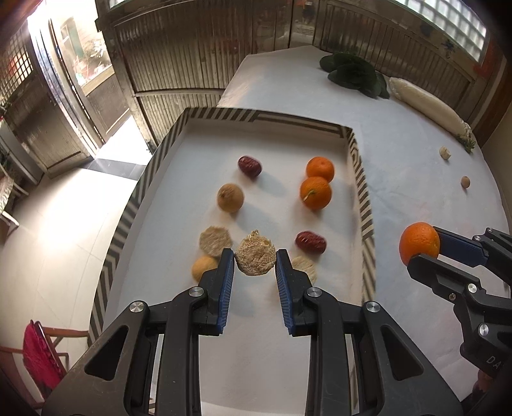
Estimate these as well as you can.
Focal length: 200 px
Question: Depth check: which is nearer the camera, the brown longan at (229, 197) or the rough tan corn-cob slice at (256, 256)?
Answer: the rough tan corn-cob slice

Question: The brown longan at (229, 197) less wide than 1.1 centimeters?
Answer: nope

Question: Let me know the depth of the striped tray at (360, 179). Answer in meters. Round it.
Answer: 0.18 meters

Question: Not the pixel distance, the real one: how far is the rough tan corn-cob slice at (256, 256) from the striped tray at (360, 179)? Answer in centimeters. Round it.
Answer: 14 centimeters

